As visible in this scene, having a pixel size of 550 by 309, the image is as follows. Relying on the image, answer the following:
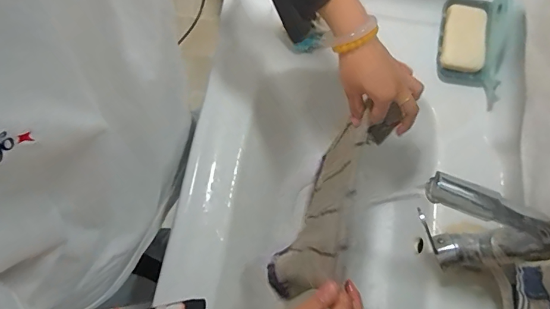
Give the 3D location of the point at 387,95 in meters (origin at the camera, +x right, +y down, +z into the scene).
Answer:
(0.131, -0.069, 0.494)

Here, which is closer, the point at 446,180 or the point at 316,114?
the point at 446,180

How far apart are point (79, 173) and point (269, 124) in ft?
1.361

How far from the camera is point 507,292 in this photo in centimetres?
47.6

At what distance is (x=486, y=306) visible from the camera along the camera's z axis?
551 millimetres

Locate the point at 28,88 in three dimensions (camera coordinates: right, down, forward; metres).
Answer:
(-0.130, -0.035, 0.226)

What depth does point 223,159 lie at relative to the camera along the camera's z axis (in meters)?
0.617

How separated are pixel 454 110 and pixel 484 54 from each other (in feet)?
0.306

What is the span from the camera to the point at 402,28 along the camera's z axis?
68.9 cm

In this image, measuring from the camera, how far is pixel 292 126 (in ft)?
2.281

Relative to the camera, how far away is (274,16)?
2.184 ft

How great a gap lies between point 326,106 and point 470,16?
25.7 cm

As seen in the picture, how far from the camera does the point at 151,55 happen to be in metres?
0.368

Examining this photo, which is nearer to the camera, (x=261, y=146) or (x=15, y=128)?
(x=15, y=128)

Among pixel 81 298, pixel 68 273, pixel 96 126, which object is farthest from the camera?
pixel 81 298

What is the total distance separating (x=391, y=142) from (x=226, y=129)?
25.5cm

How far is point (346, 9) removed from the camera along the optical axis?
0.463 meters

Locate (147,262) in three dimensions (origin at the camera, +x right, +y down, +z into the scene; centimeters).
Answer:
(-19.5, 16.5, 65.3)

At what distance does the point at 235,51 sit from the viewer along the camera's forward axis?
674mm

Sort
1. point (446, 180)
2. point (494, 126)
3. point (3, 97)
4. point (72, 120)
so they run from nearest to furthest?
1. point (3, 97)
2. point (72, 120)
3. point (446, 180)
4. point (494, 126)

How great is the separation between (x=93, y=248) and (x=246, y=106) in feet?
0.985

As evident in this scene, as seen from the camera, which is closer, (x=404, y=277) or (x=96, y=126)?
(x=96, y=126)

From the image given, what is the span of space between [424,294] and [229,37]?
0.476 m
